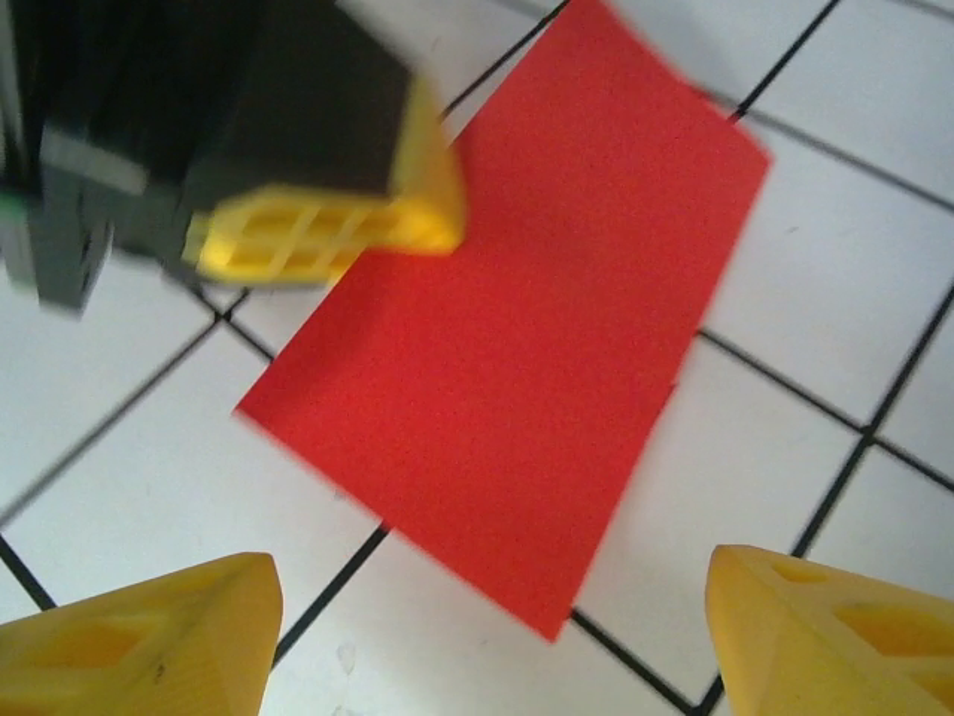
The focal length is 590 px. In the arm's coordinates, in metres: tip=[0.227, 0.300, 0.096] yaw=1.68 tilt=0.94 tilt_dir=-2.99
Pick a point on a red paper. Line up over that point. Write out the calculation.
Red paper: at (479, 391)
Where the gripper would land: (503, 613)
Gap right in the image: about -0.004 m
Gap up in the image: about 0.050 m
Image right, in the arm's axes = (cos(yaw), sin(yaw)) = (cos(1.68), sin(1.68)) = (-0.109, 0.994)
Image up, in the arm's axes = (-sin(yaw), cos(yaw)) = (-0.994, -0.109)
Move = gap right * image right + gap up * image up = -0.004 * (-0.109, 0.994) + 0.050 * (-0.994, -0.109) = (-0.049, -0.009) m
New position = tip + move = (0.227, 0.300) + (-0.049, -0.009) = (0.178, 0.291) m
Distance to move = sqrt((-0.049)^2 + (-0.009)^2) = 0.050 m
Lined up to begin with (within 0.02 m)? 0.050 >= 0.02, so no
